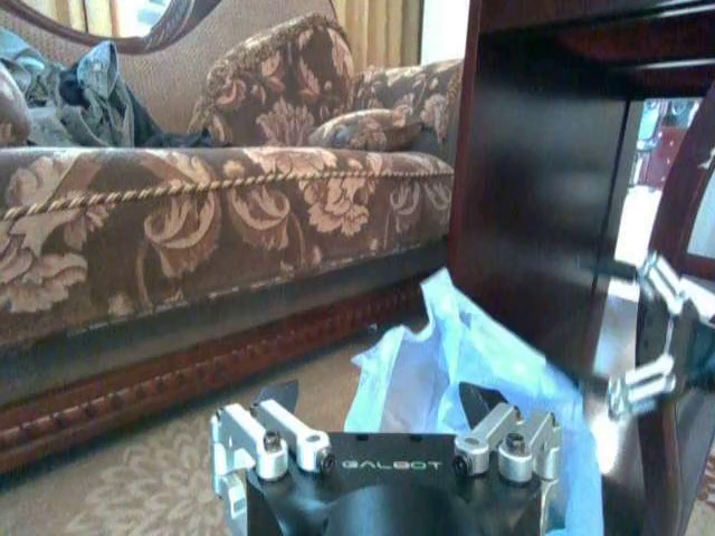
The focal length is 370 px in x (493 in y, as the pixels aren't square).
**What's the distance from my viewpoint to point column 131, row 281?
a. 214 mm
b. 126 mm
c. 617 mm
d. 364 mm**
c

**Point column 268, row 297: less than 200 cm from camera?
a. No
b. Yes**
b

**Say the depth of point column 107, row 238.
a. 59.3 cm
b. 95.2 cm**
a

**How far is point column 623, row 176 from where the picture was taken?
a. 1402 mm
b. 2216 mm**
a

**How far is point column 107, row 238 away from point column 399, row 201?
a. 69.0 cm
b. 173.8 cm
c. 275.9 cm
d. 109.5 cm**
a

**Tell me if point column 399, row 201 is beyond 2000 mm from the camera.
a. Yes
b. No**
b

